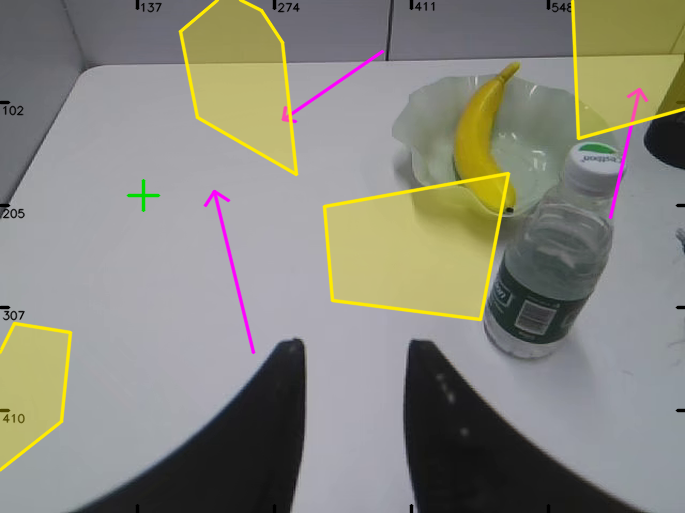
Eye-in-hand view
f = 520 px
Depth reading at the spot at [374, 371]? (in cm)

39

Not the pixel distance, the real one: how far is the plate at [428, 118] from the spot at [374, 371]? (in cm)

29

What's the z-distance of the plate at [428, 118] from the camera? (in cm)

56

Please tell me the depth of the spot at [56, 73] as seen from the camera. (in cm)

62

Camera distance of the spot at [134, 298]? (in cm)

44

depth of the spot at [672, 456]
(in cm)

35

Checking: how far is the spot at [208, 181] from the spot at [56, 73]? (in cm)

25

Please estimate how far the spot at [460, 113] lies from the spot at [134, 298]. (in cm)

38

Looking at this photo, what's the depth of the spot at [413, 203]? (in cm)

52

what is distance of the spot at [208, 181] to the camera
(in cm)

54

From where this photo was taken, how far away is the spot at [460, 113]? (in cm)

58

